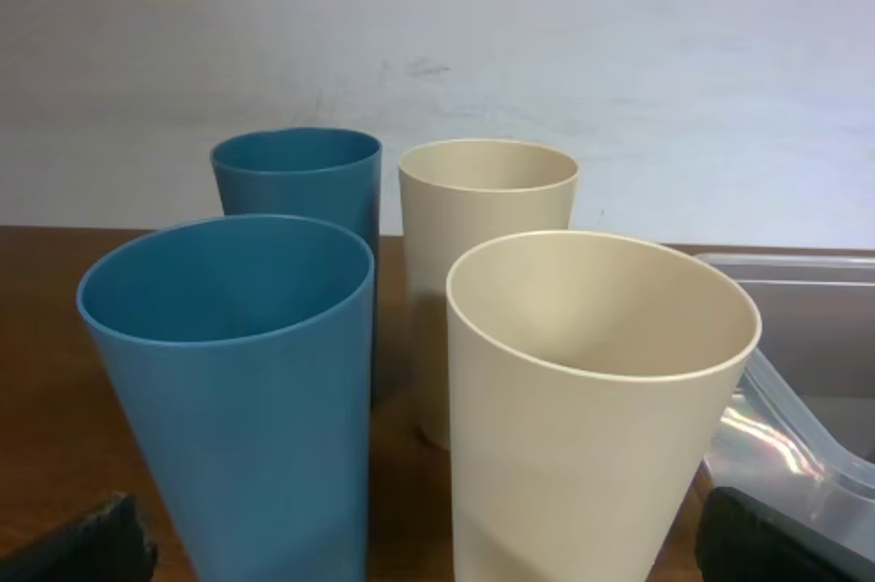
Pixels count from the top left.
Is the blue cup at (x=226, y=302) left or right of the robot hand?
The side of the gripper that the blue cup at (x=226, y=302) is on is the left.

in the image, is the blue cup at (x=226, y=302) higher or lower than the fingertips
In the image, the blue cup at (x=226, y=302) appears higher than the fingertips.

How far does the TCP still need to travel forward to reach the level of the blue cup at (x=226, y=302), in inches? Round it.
Only counting the approach direction, the blue cup at (x=226, y=302) is forward of the fingertip plane by 5 inches.

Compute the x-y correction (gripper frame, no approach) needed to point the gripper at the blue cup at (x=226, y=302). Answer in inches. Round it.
The alignment correction needed for the blue cup at (x=226, y=302) in the tool frame is 3 inches to the left and 1 inch down.

